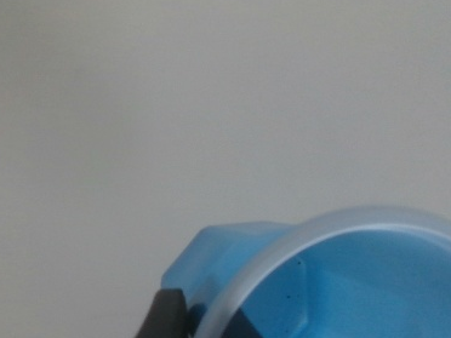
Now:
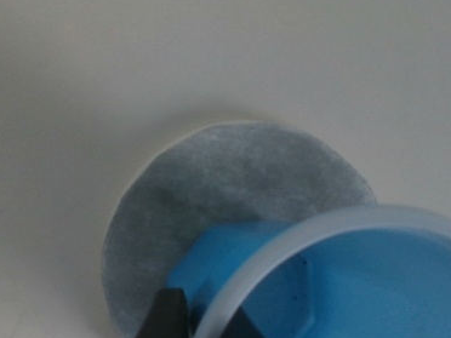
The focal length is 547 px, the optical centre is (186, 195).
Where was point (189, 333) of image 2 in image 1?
on the gripper
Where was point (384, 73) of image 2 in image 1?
out of view
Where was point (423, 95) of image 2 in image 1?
out of view
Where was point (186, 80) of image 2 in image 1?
out of view
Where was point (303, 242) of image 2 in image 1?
moved
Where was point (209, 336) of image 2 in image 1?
on the gripper
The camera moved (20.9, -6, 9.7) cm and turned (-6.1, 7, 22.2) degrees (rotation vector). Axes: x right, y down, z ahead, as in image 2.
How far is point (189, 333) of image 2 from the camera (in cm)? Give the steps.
Match in image 1: it moves with the camera, so can't triangulate
Estimated depth ~ 10.4 cm
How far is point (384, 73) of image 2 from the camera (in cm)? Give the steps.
Match in image 1: out of view, so can't triangulate
Estimated depth ~ 16.6 cm
